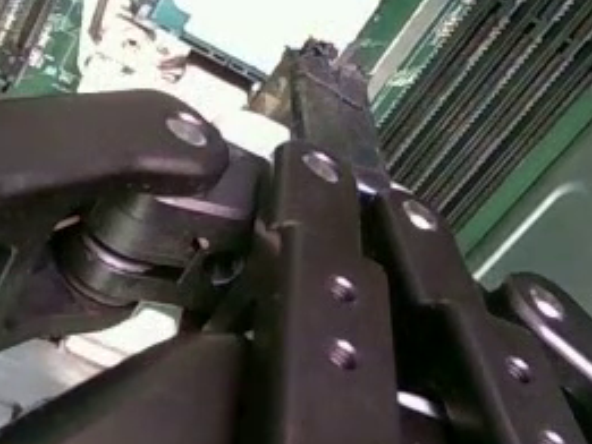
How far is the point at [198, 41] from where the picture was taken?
Maybe 8.4 inches.
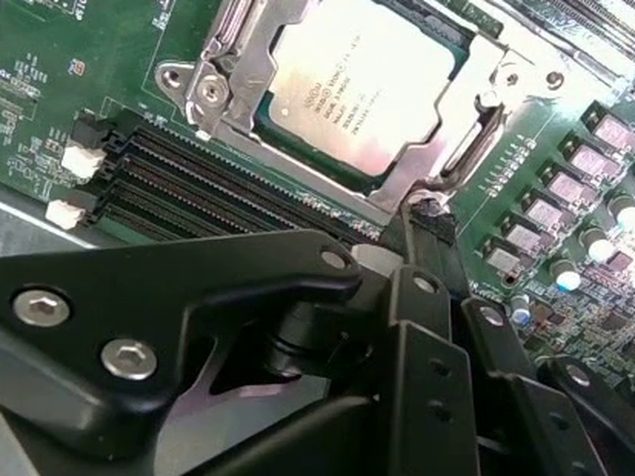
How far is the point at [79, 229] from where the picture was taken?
Maybe 8.3 inches.
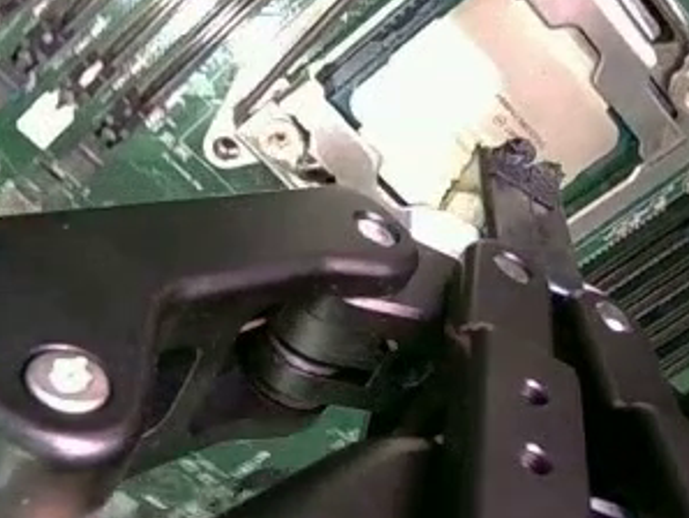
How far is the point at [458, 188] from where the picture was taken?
Maybe 6.1 inches.
